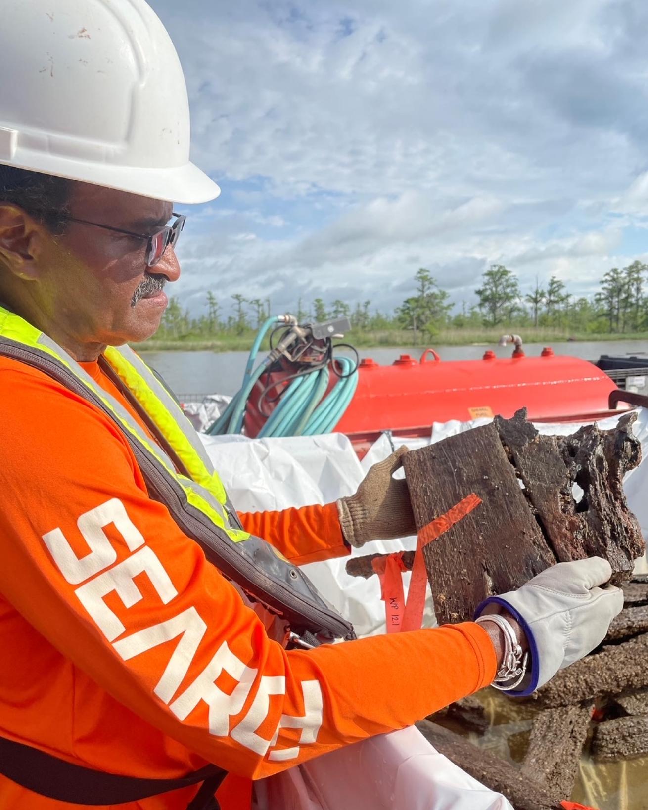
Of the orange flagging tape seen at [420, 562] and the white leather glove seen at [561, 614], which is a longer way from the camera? the orange flagging tape
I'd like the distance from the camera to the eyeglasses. 96 centimetres
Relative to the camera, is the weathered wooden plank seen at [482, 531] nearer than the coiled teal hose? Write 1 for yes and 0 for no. 1
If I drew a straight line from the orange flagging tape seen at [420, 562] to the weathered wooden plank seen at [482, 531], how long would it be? 10 centimetres
